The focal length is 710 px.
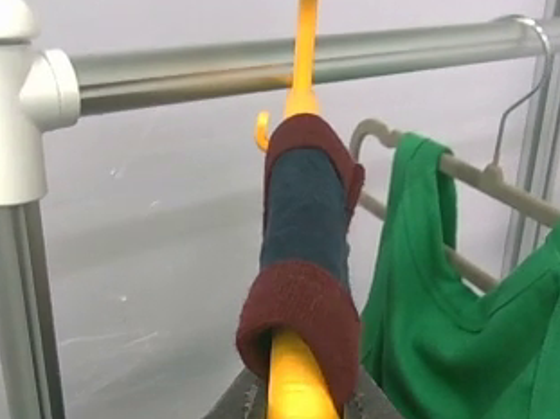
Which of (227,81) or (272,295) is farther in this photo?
(227,81)

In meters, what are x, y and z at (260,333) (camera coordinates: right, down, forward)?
(-0.003, 0.021, 0.119)

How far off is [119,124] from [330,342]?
395mm

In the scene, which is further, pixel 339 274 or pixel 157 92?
pixel 157 92

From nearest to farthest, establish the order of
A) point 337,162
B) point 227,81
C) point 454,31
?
point 337,162 < point 227,81 < point 454,31

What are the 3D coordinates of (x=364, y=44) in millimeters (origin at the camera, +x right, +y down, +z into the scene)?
(37, -72, 319)

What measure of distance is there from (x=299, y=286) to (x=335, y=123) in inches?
19.39

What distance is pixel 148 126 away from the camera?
1.634 ft

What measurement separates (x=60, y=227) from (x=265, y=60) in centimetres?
25.9

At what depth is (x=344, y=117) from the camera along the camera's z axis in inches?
23.95

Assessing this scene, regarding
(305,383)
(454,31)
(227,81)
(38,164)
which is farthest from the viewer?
(454,31)

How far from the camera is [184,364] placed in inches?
22.50

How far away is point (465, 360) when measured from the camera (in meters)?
0.426

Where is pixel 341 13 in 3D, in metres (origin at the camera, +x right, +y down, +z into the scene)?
(0.049, -0.153, 0.576)

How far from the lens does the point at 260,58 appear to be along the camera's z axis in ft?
0.883

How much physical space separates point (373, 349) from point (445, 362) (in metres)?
0.057

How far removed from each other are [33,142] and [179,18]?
286 millimetres

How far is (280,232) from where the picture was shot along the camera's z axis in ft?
0.459

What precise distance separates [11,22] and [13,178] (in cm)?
4.7

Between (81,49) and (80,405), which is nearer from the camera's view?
(81,49)

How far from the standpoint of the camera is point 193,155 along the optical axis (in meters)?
0.526

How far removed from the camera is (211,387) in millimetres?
597

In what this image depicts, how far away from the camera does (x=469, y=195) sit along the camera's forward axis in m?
0.753
